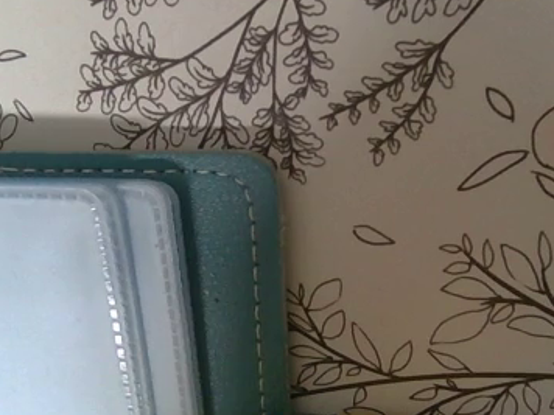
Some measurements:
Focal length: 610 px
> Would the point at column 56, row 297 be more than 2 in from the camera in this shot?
yes
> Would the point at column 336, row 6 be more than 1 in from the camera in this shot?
yes
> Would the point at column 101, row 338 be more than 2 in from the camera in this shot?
yes
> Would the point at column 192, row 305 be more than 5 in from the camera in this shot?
no
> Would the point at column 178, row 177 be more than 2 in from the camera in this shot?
yes
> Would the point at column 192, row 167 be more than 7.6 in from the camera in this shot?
no
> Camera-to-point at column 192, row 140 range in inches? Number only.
3.4
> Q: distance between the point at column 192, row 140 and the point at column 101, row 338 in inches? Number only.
1.3
